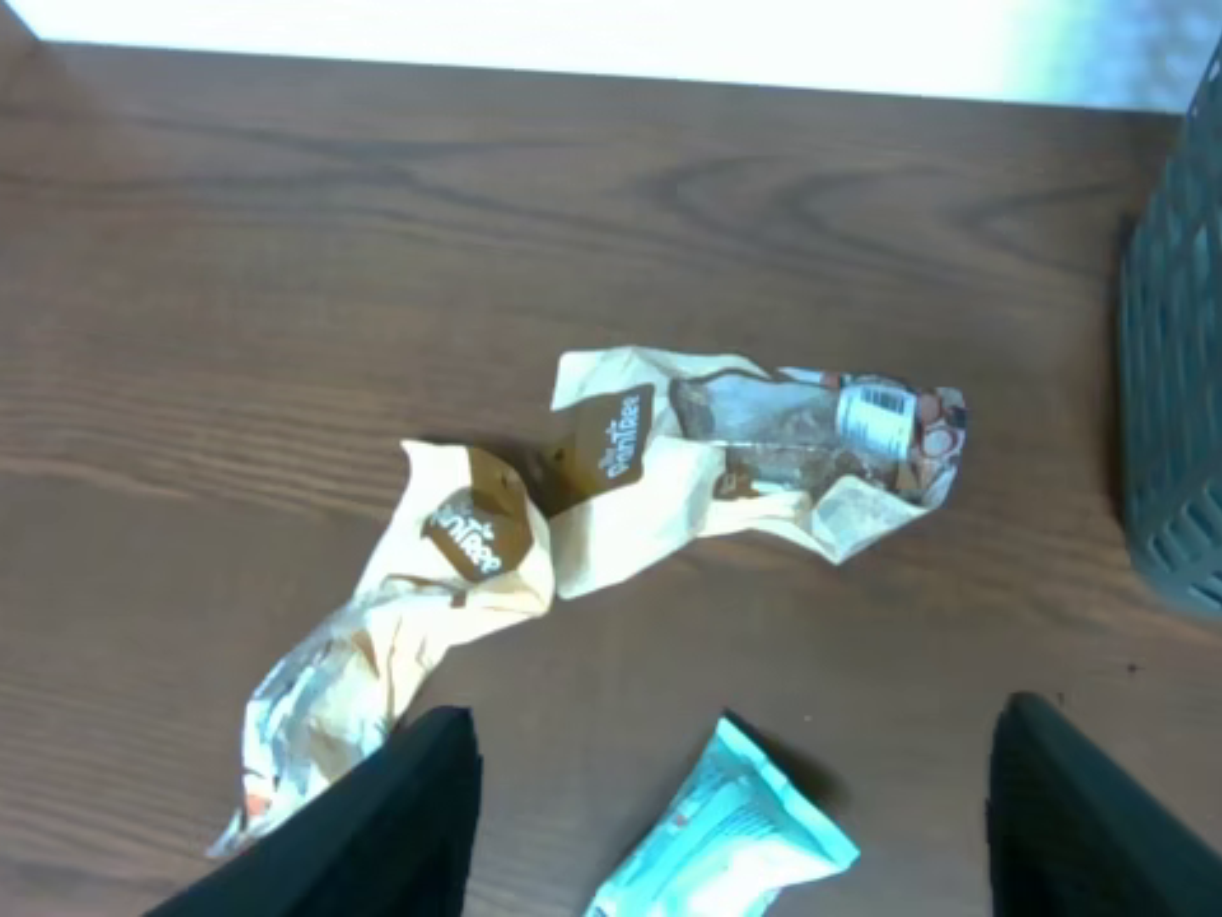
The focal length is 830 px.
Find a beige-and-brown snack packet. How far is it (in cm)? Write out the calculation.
Pixel: (714, 447)
Edge pixels: (539, 479), (963, 423)
Apparent size = √((963 - 539)² + (479 - 423)²) = 428 px
Real size ≈ 22.5 cm
Distance from the camera = focal length × real size / apparent size = 830 × 22.5 / 428 = 43.6 cm
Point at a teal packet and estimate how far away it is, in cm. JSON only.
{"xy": [742, 841], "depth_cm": 34.2}
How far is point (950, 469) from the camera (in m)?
0.410
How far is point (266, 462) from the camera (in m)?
0.476
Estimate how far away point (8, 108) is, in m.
0.613
